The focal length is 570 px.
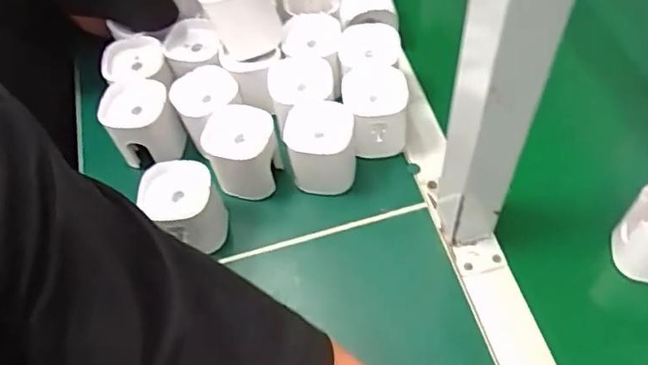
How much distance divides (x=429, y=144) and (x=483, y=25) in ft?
0.382

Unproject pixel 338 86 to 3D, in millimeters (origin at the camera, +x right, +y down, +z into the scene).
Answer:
(14, -85, 507)

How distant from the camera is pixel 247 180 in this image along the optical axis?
0.505 metres

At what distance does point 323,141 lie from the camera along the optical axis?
490 mm

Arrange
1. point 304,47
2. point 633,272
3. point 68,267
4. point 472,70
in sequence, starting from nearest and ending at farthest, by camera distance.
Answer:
1. point 68,267
2. point 633,272
3. point 472,70
4. point 304,47

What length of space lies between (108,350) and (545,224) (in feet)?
1.287

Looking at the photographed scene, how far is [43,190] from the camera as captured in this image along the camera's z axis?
211mm

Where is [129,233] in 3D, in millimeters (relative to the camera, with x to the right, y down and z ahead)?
(-78, 21, 231)

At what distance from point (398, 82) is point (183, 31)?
0.751ft

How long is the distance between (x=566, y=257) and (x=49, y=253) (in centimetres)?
41.8

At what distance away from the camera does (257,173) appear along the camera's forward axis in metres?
0.501

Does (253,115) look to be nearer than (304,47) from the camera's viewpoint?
Yes

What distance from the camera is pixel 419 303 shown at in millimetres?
453

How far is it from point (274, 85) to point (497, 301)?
266 mm

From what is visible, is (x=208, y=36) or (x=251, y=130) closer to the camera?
(x=251, y=130)

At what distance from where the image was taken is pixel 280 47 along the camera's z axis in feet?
1.732

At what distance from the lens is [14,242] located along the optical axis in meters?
0.200

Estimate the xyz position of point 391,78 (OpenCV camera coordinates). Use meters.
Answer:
(0.060, -0.091, 0.498)

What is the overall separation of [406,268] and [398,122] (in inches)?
5.01

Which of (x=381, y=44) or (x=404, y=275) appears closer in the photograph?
(x=404, y=275)

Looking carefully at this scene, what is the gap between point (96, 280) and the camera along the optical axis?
8.30 inches

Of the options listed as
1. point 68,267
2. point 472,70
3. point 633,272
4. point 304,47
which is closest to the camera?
point 68,267

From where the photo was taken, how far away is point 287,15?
0.558 m
